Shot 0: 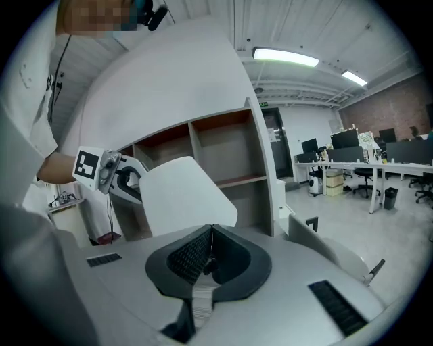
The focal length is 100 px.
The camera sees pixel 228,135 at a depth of 48.4 cm.
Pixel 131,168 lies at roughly 19.8 cm from the camera.
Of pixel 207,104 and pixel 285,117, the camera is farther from pixel 285,117.
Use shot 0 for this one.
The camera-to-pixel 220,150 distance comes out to 49.4 cm.
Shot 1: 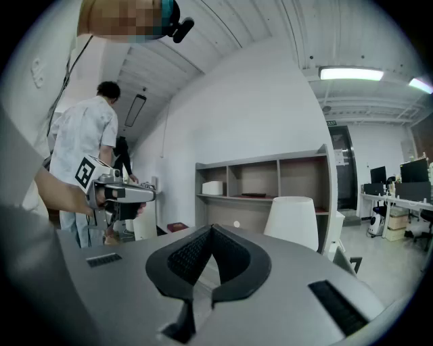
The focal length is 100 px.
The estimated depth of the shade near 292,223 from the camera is 25.5 cm.
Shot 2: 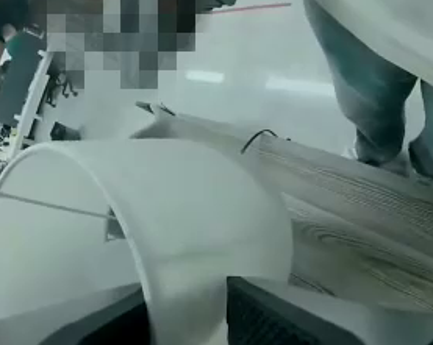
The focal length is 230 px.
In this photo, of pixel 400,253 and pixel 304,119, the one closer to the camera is pixel 400,253.
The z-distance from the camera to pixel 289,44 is 128.6 cm.
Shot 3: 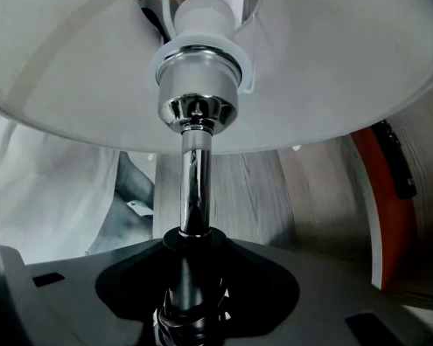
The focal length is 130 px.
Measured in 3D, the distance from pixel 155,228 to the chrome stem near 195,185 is 38.4 cm.
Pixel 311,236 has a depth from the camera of 31.0 cm.
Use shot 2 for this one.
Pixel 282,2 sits 135.3 cm from the camera.
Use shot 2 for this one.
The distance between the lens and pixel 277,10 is 136.5 cm.
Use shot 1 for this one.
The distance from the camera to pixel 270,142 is 63.7 cm.
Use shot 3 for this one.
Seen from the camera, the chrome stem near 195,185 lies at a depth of 8.0 cm.
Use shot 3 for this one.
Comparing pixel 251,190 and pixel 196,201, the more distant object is pixel 251,190.
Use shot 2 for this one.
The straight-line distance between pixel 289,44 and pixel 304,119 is 49.2 cm.
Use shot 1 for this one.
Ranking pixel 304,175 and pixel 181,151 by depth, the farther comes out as pixel 181,151.
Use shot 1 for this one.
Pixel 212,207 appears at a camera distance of 88.7 cm.
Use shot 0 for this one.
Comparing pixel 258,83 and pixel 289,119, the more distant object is pixel 289,119.
